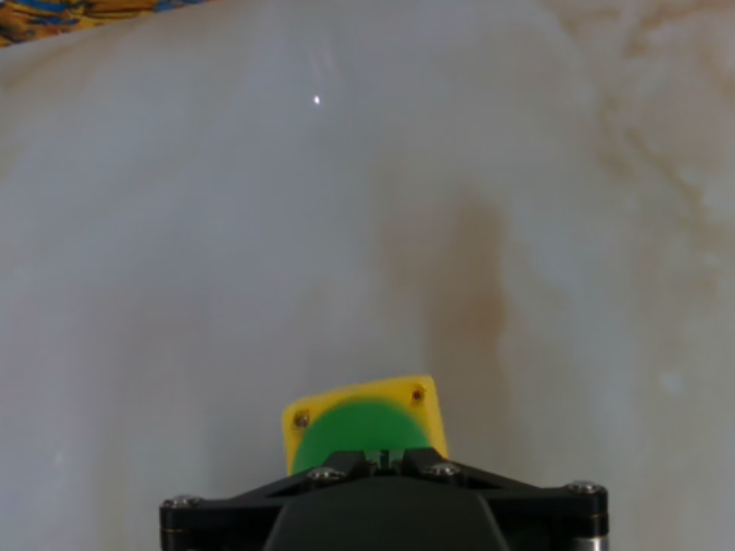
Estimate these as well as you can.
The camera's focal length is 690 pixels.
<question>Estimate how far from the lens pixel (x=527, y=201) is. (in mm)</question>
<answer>Approximately 386 mm.</answer>
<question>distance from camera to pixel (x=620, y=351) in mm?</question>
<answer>Around 358 mm.</answer>
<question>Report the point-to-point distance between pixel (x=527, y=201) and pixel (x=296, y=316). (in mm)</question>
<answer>It comes to 144 mm.</answer>
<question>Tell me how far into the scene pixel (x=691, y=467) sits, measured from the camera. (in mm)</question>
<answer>It's roughly 338 mm from the lens.</answer>
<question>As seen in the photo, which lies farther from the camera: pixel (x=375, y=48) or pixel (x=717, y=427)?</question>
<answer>That's pixel (x=375, y=48).</answer>
